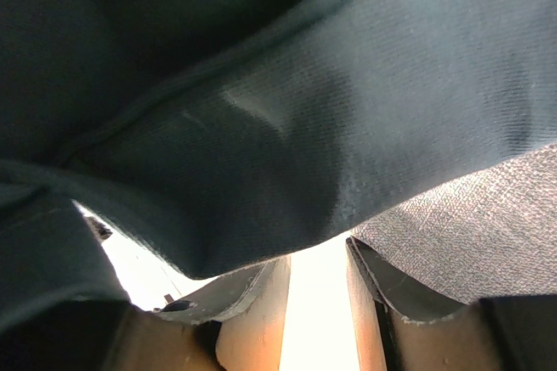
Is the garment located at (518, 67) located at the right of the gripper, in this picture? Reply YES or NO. YES
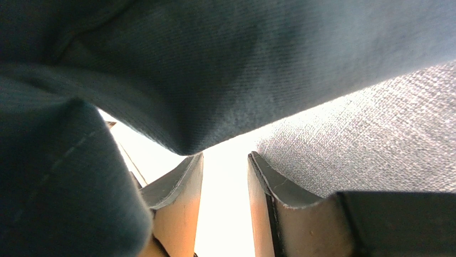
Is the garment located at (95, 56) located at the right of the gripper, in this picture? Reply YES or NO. NO
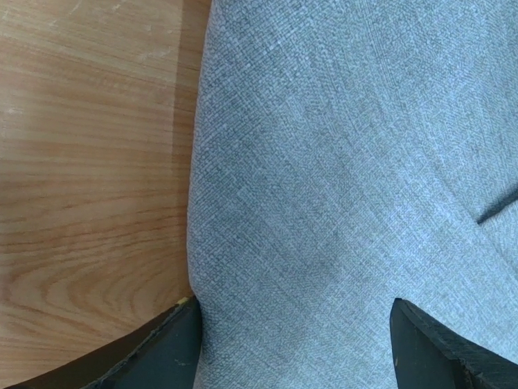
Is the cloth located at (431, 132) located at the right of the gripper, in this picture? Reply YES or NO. YES
